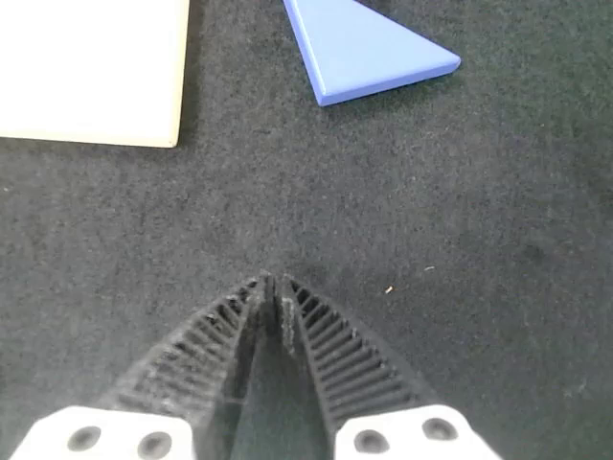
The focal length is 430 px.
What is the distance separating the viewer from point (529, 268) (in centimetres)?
14.5

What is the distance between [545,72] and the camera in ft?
0.495

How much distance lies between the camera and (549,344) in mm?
142

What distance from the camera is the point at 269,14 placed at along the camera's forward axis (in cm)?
15.2

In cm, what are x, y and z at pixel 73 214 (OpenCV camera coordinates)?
(-7.5, -0.3, 14.5)

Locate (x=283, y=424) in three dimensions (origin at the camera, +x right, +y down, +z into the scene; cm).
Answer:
(-0.5, 6.1, 13.2)

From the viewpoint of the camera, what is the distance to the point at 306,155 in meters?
0.147

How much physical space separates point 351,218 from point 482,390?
70 mm

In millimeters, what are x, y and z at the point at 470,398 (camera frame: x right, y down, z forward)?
(55, 56, 141)

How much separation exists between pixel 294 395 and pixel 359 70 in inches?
4.10

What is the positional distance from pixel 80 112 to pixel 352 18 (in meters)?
0.095

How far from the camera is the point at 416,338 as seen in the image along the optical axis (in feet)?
0.466

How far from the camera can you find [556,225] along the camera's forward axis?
146 mm

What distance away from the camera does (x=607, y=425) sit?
0.140 m

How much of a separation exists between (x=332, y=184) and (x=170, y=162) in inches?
2.18

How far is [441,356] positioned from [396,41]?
103 mm

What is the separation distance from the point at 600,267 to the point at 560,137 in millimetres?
46

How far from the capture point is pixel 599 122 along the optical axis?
0.150 meters
